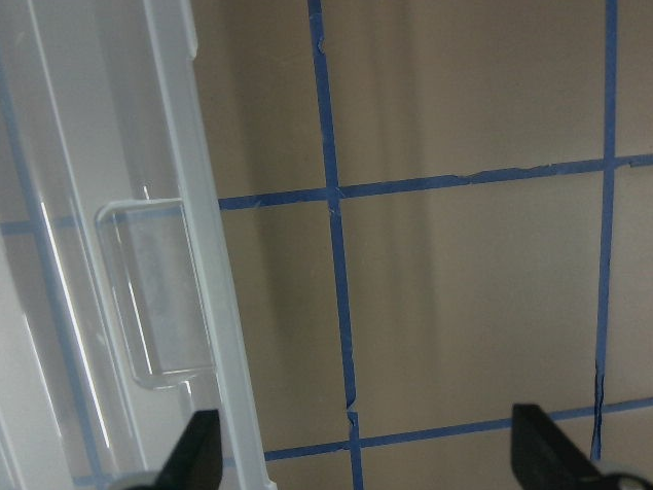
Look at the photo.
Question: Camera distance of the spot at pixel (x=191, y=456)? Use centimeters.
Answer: 11.8cm

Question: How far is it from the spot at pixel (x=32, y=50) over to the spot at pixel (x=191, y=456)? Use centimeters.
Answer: 35.5cm

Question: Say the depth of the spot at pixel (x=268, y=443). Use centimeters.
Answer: 44.2cm

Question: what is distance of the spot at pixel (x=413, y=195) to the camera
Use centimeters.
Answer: 40.1cm

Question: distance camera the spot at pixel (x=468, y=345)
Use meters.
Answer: 0.437m

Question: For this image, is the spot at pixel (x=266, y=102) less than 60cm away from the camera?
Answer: yes

